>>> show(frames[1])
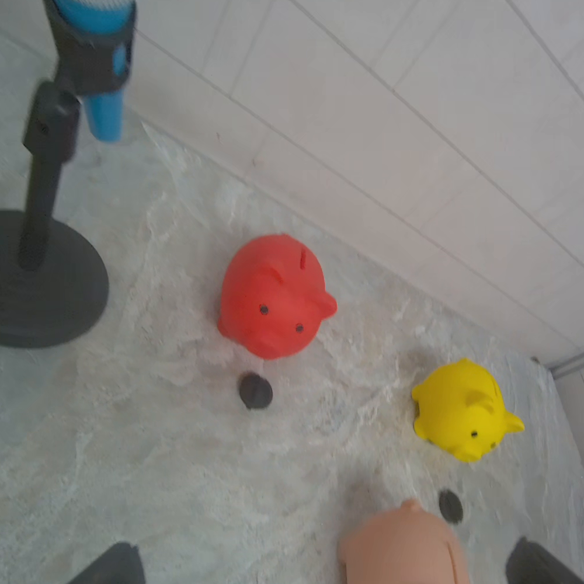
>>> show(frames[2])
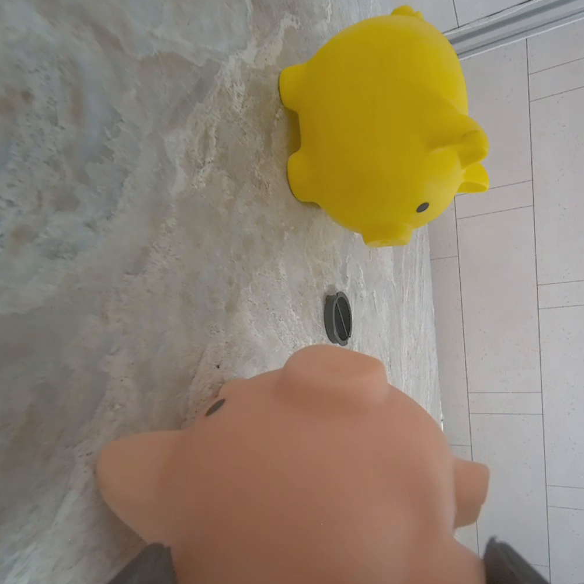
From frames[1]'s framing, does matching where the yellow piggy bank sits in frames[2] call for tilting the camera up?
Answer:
no
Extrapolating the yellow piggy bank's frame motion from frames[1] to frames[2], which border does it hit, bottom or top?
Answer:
top
